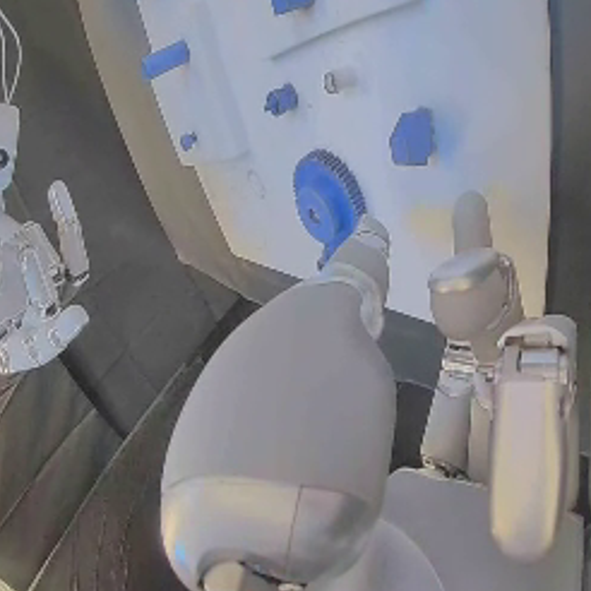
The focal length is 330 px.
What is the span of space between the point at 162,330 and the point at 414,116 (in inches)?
50.43

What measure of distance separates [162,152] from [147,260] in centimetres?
80.1

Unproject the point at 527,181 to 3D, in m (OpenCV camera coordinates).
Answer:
(0.096, -0.041, 0.111)

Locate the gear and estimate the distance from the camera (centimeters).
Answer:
(327, 198), 20.2 centimeters

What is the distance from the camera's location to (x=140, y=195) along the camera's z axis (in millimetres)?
1123

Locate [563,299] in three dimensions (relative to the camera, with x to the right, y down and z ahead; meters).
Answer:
(0.132, 0.002, 0.125)

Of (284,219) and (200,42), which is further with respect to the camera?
(284,219)

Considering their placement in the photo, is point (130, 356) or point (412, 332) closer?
point (412, 332)

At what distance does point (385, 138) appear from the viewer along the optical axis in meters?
0.163

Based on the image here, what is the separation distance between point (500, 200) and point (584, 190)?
0.040 meters

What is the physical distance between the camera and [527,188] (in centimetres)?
11.2

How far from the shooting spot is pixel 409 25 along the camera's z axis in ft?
0.390

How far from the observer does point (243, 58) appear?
21.9cm

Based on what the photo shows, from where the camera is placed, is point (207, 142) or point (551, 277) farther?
point (207, 142)

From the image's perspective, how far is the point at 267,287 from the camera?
43.0 cm

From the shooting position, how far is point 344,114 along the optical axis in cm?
17.7

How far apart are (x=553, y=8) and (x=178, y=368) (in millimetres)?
1353

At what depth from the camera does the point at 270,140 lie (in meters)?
0.249
